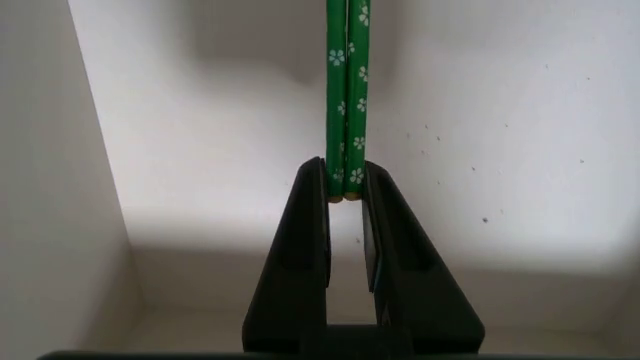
The scene depth at the point at (x=397, y=148) is 17.5 cm.
The estimated depth of the point at (x=111, y=91) from the camera is 16.2 cm.
Measured from the camera, the point at (x=67, y=301) is 15.9 cm away.
When the point at (x=180, y=257) and the point at (x=470, y=18) are compared by distance to the camera, the closer is the point at (x=470, y=18).
The point at (x=254, y=231) is at a depth of 20.0 cm.
Seen from the camera, the point at (x=130, y=194) lies at a depth of 18.8 cm.
In the real scene, the point at (x=470, y=18) and the point at (x=254, y=231) are separated by 16.0 cm, point to point.
